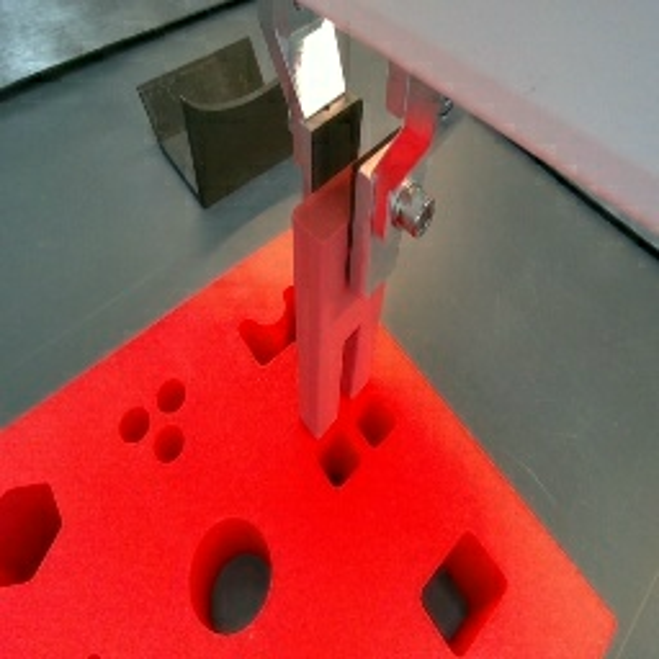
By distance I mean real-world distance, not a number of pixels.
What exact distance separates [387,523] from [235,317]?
0.387ft

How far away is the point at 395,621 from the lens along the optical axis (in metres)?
0.168

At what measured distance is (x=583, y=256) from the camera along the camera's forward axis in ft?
1.117

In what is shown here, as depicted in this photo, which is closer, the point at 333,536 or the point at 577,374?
the point at 333,536

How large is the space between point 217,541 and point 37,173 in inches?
12.56

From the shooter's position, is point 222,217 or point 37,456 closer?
point 37,456

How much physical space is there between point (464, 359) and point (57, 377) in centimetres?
28.1

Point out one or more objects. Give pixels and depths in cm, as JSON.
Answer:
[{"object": "board", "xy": [279, 464], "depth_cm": 19.7}, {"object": "hole there", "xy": [335, 462], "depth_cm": 21.5}]

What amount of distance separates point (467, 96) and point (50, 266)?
0.338 meters

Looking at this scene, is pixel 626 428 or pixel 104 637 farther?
pixel 626 428

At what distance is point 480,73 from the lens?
65mm

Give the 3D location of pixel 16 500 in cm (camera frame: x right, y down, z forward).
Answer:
(-14.4, 6.0, 18.8)

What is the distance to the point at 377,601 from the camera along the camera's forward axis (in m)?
0.172

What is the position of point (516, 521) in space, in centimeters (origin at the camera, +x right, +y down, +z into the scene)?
(9.2, 6.7, 18.9)

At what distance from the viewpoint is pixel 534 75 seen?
0.060 m

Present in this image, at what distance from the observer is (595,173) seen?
0.197 ft

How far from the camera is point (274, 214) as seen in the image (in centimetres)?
34.6

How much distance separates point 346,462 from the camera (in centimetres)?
21.2
